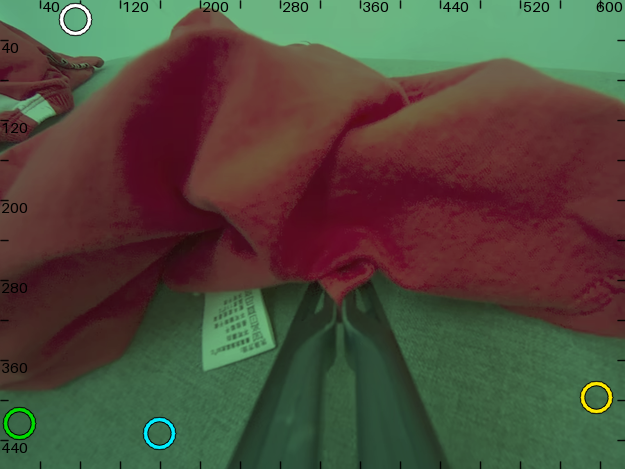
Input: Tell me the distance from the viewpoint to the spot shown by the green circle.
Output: about 12.8 centimeters
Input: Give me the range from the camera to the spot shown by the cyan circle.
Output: about 10.9 centimeters
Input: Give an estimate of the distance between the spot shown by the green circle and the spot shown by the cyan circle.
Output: about 6.3 centimeters
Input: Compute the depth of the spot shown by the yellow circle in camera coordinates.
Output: about 7.7 centimeters
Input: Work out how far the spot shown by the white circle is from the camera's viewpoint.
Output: about 77.4 centimeters
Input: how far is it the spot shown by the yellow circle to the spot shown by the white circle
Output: about 102.3 centimeters
